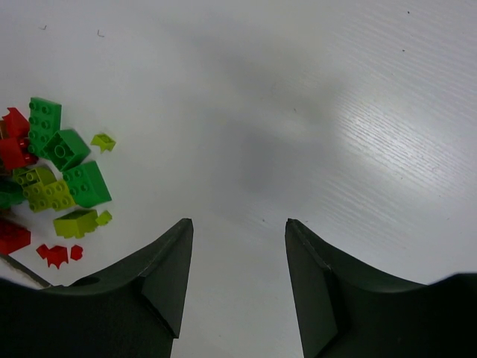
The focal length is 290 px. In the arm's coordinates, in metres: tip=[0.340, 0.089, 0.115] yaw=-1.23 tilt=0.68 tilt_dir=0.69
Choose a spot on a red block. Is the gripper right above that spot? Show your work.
Red block: at (17, 123)
Spot straight below the gripper: (277, 174)
Offset right in the image ≈ -0.286 m
Offset up in the image ≈ 0.047 m
Image right, in the arm's axes = (cos(yaw), sin(yaw)) = (cos(-1.23), sin(-1.23)) = (0.334, -0.942)
Image up, in the arm's axes = (-sin(yaw), cos(yaw)) = (0.942, 0.334)
Move = offset right * image right + offset up * image up = -0.286 * (0.334, -0.942) + 0.047 * (0.942, 0.334) = (-0.051, 0.285) m
New position = tip + move = (0.340, 0.089) + (-0.051, 0.285) = (0.289, 0.374) m
Length of the move = sqrt((-0.051)^2 + 0.285^2) = 0.290 m
Lined up (within 0.02 m)? 0.290 >= 0.02, so no
